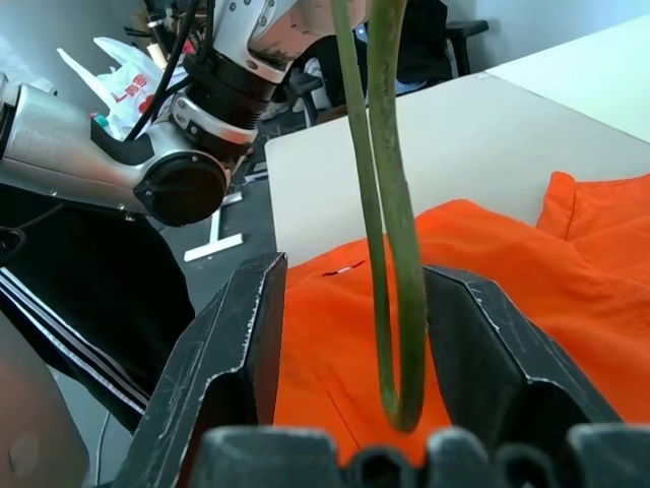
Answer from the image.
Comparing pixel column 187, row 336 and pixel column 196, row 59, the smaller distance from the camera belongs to pixel column 187, row 336.
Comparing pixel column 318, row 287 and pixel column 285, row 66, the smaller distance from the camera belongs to pixel column 285, row 66.
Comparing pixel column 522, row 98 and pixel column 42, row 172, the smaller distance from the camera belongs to pixel column 42, row 172.
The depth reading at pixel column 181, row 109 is 286 millimeters.
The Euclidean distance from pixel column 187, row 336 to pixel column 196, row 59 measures 258 millimeters.
